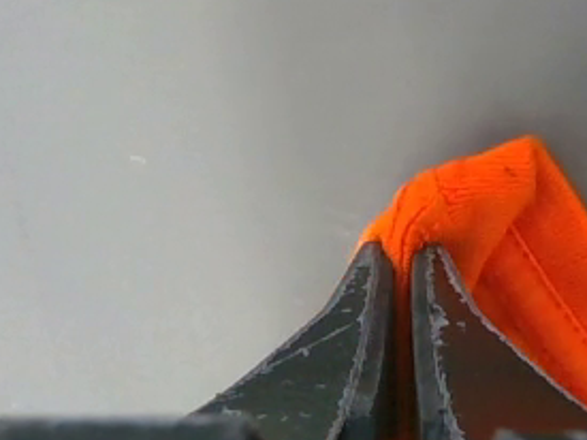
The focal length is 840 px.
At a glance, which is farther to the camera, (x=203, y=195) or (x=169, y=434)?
(x=203, y=195)

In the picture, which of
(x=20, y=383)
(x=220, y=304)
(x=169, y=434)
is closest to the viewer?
(x=169, y=434)

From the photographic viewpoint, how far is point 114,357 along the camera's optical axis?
0.214 m

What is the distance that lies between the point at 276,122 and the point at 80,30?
0.167ft

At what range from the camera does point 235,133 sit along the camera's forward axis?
0.556 feet

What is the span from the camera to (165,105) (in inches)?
6.96

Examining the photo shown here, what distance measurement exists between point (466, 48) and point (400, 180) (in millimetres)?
28

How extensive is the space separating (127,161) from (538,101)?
94 mm

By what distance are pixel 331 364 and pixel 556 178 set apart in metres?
0.059

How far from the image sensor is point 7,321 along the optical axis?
0.762ft

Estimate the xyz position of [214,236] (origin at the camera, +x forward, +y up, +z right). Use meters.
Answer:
(0.182, -0.003, -0.016)

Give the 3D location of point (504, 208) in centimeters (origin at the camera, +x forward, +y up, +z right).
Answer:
(13.2, 0.2, 3.4)

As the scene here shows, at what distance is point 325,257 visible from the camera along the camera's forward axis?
16.8 cm

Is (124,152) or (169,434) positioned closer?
(169,434)

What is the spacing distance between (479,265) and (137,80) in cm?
8.4

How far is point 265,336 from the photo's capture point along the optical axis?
18.4 cm

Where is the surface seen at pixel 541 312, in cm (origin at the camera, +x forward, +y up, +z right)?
(13.3, -1.5, 4.0)

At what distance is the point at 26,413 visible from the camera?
24.2cm

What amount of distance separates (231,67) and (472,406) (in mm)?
101

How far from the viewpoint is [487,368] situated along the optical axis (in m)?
0.089

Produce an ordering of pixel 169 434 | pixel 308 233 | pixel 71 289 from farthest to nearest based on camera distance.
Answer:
pixel 71 289 > pixel 308 233 > pixel 169 434

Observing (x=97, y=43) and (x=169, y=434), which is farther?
(x=97, y=43)

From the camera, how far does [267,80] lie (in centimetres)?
16.1
